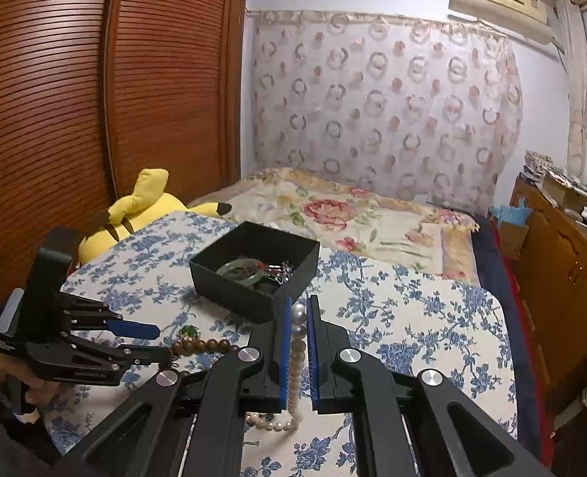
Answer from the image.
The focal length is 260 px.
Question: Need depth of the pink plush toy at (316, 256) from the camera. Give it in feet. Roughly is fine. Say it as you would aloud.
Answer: no pink plush toy visible

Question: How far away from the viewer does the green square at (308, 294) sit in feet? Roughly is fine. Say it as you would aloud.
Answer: not in the image

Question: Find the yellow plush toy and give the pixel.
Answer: (138, 211)

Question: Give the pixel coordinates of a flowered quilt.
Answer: (343, 216)

